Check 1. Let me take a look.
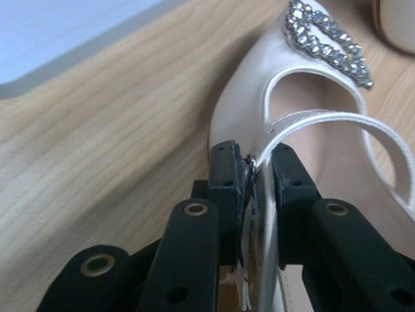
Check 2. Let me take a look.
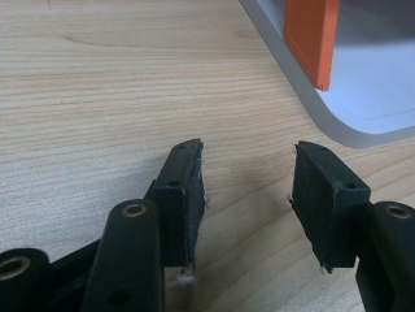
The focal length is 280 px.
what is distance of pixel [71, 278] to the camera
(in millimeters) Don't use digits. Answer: Sixty-four millimetres
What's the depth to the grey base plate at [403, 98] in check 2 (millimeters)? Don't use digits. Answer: One hundred fifty millimetres
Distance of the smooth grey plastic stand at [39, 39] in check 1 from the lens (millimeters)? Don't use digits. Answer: One hundred forty-six millimetres
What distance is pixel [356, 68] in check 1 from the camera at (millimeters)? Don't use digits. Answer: One hundred fifty-six millimetres
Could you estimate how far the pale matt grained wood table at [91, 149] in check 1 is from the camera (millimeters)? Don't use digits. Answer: One hundred forty-three millimetres
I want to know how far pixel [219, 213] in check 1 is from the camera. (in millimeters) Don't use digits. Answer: Eighty millimetres
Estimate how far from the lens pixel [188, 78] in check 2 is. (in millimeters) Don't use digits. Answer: One hundred forty millimetres
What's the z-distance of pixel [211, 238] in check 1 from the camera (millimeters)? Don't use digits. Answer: Sixty-three millimetres
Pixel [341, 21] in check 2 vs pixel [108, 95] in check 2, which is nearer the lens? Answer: Pixel [108, 95] in check 2
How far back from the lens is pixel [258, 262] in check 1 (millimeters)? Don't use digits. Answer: Eighty millimetres
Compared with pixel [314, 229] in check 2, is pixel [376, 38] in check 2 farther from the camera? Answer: Yes
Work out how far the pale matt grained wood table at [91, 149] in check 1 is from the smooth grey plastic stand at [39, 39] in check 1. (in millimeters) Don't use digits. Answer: Sixty-one millimetres
